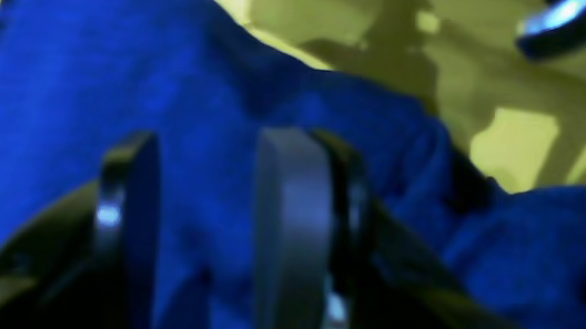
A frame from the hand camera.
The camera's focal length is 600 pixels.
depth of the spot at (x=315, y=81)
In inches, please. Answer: around 8.3 inches
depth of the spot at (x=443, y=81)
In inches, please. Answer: around 9.6 inches
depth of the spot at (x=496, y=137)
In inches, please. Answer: around 9.5 inches
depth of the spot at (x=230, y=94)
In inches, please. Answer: around 7.8 inches
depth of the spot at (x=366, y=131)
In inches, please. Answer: around 8.0 inches
